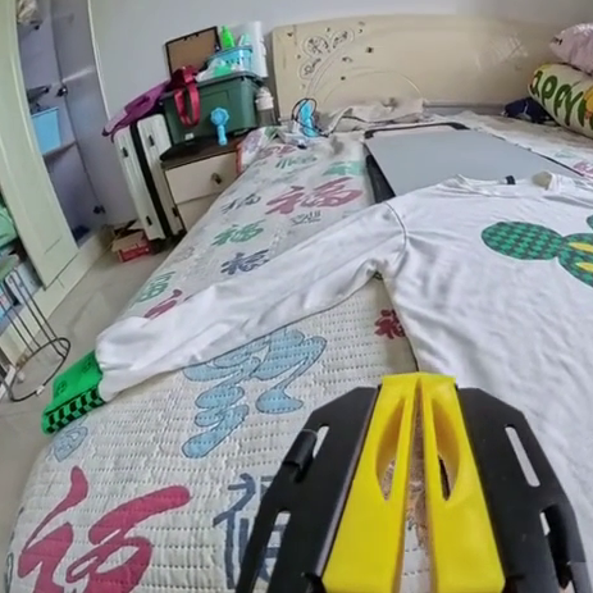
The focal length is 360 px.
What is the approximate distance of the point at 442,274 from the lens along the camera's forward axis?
2.017 feet

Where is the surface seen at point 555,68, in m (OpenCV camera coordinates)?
(1.803, -1.960, 2.089)

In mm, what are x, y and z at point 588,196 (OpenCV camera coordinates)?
(803, -341, 800)

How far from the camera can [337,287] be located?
0.675m

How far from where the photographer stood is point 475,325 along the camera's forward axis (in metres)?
0.480

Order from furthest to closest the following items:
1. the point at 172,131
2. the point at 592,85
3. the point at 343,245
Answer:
the point at 172,131 > the point at 592,85 > the point at 343,245

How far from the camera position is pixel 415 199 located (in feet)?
3.086

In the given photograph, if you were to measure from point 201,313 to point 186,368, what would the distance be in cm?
12.1

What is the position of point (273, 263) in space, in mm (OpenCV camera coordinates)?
(-50, -71, 789)

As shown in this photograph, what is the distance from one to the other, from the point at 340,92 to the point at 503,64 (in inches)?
59.20

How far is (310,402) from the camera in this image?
0.485 metres

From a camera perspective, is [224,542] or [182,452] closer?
[224,542]

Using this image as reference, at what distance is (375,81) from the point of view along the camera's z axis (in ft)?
9.635

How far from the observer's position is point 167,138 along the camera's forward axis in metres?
3.015

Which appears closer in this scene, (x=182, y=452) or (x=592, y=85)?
(x=182, y=452)

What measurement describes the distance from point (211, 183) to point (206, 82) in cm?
86.3

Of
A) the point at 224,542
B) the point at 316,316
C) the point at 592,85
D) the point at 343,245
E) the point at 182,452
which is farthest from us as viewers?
the point at 592,85

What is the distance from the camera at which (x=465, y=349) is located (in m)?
0.448

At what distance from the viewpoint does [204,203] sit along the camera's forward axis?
2.978 metres

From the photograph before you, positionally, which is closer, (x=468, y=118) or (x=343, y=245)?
(x=343, y=245)

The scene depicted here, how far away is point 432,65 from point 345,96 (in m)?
0.812

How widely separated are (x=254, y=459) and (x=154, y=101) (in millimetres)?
3248

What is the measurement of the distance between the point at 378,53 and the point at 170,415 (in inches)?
132.23
